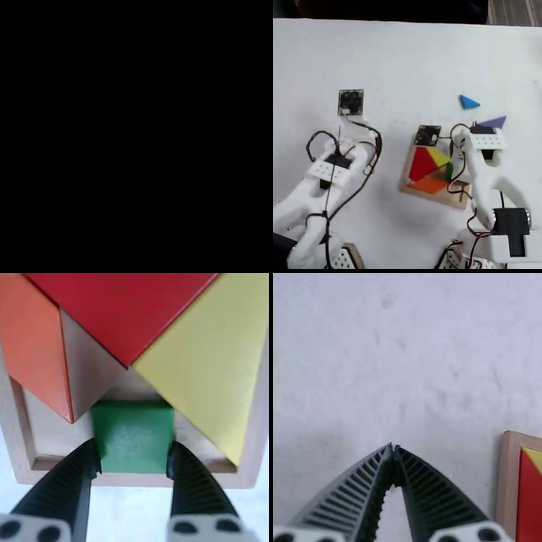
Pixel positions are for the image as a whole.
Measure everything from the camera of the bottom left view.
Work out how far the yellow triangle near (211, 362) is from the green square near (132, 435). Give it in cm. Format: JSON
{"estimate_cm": 4.9}
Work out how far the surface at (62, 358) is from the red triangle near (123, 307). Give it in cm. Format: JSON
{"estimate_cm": 3.1}
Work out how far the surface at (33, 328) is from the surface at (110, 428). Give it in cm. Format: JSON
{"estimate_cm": 5.5}
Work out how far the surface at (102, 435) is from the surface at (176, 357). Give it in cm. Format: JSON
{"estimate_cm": 5.1}
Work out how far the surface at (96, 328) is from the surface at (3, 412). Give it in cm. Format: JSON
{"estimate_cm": 6.2}
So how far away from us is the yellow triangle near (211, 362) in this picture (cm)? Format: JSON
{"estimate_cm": 10.7}
